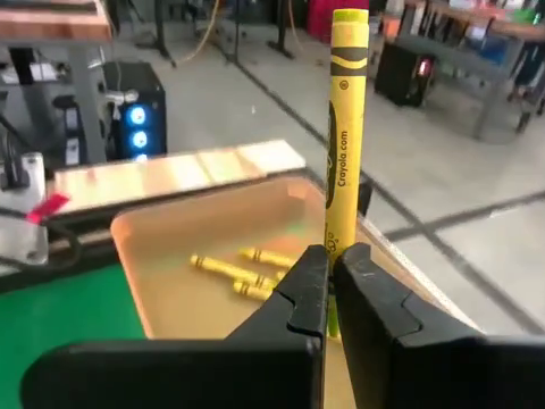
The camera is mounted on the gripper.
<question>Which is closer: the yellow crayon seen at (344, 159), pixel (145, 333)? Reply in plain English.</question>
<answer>Depth-wise, of the yellow crayon seen at (344, 159) and pixel (145, 333), the nearer is the yellow crayon seen at (344, 159).</answer>
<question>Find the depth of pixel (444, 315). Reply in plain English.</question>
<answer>From the look of it, pixel (444, 315) is 0.065 meters from the camera.</answer>
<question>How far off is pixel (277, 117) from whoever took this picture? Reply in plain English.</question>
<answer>From the viewpoint of this photo, pixel (277, 117) is 2.706 meters away.</answer>
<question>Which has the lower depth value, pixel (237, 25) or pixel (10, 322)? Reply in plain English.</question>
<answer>When pixel (237, 25) and pixel (10, 322) are compared by distance to the camera, the closer is pixel (10, 322).</answer>
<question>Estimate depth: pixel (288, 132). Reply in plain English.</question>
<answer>From the viewpoint of this photo, pixel (288, 132) is 2.530 meters away.</answer>
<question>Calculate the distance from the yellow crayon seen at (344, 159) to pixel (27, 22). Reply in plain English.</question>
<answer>Going straight from the yellow crayon seen at (344, 159) to pixel (27, 22) covers 1.282 meters.</answer>
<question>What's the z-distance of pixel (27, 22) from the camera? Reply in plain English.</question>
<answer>In camera coordinates, pixel (27, 22) has a depth of 1.057 meters.</answer>
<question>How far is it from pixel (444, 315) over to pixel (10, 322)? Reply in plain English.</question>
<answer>The Euclidean distance from pixel (444, 315) to pixel (10, 322) measures 0.332 meters.</answer>
